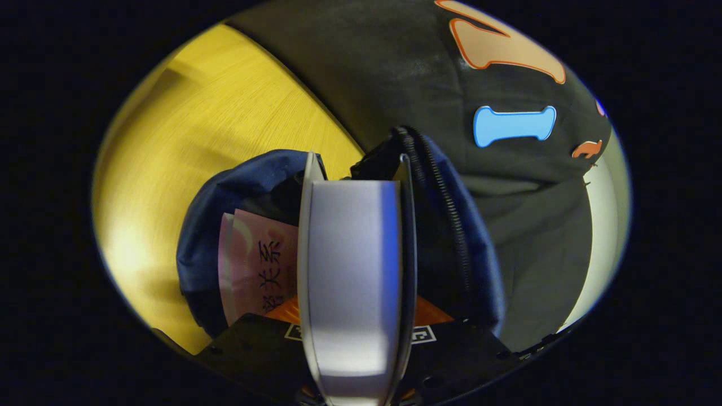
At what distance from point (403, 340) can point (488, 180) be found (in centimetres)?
32.9

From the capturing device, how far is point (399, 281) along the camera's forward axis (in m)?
0.066

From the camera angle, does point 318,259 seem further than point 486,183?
No

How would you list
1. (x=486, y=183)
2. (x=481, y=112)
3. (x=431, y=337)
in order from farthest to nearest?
1. (x=486, y=183)
2. (x=481, y=112)
3. (x=431, y=337)

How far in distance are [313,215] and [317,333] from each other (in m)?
0.060

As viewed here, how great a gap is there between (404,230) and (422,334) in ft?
0.179

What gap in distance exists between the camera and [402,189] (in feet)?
0.251

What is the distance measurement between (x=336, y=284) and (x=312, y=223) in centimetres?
3.0

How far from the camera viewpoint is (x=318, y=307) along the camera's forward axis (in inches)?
2.46

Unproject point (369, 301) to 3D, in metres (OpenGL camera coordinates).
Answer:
(0.003, -0.042, -0.064)

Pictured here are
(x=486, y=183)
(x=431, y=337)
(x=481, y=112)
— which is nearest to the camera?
(x=431, y=337)

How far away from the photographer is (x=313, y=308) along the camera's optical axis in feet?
0.204

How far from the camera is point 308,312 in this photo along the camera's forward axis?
6.1cm

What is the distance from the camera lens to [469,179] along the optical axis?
0.925ft

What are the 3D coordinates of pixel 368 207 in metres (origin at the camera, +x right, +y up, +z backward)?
(0.003, 0.000, -0.073)

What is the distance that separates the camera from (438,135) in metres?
0.258

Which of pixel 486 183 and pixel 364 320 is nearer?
pixel 364 320

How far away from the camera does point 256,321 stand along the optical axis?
61mm

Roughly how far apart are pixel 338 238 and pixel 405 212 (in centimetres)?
3.0

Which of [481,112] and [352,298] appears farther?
[481,112]

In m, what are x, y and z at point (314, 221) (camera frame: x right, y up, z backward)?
(-0.019, -0.006, -0.071)

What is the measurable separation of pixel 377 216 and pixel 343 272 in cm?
2.9

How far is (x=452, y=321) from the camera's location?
0.063 m
